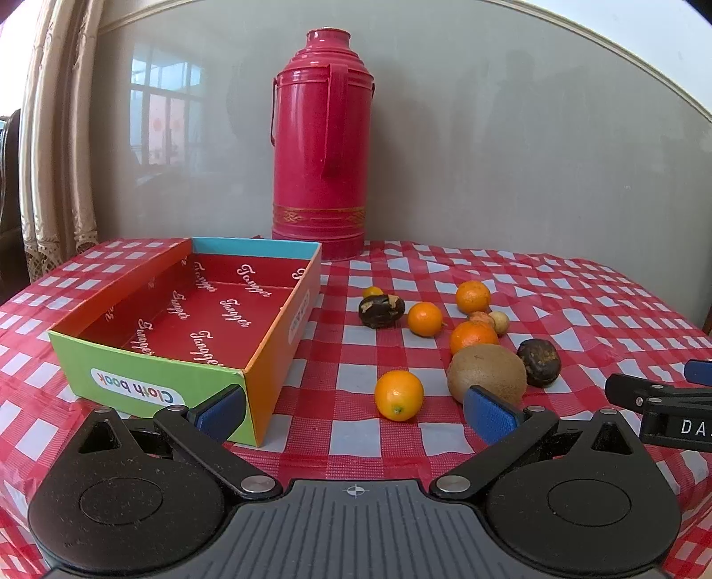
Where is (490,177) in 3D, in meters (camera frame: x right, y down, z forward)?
(0.257, -0.248, 0.563)

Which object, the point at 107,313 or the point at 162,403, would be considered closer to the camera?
the point at 162,403

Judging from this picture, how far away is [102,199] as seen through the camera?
576 millimetres

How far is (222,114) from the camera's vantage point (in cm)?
51.8

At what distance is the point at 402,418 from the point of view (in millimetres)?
197

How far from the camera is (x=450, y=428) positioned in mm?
200

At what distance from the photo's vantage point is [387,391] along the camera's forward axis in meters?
0.198

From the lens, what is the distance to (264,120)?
527 mm

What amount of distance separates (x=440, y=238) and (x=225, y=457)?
23.81 inches

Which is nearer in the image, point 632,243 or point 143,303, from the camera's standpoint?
point 143,303

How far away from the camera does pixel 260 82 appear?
49.4 centimetres

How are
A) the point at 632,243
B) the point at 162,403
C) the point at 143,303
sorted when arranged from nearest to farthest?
the point at 162,403
the point at 143,303
the point at 632,243

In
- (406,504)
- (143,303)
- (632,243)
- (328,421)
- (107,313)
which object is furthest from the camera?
(632,243)

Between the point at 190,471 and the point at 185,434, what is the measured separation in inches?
0.77

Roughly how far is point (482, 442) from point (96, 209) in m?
0.860

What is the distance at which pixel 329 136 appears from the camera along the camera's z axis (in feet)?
1.243

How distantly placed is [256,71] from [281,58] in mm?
52

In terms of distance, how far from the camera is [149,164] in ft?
1.812

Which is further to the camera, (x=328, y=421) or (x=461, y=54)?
(x=461, y=54)

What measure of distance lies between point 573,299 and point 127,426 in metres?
0.520

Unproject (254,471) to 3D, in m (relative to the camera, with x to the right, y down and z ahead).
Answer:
(-0.023, 0.037, 0.066)

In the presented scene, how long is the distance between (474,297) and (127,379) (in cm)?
32.1

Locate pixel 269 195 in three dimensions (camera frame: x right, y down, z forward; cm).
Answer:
(-16.1, -21.1, 58.6)
